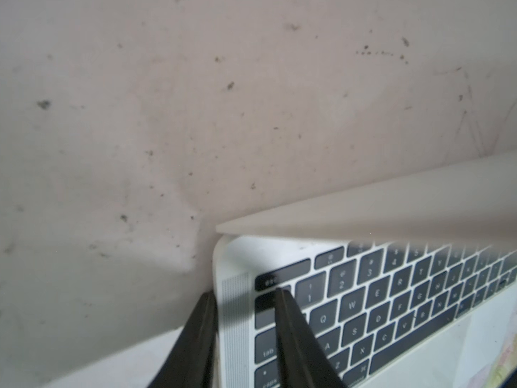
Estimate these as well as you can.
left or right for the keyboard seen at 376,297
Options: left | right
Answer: right
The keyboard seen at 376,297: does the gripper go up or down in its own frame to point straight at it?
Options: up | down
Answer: down
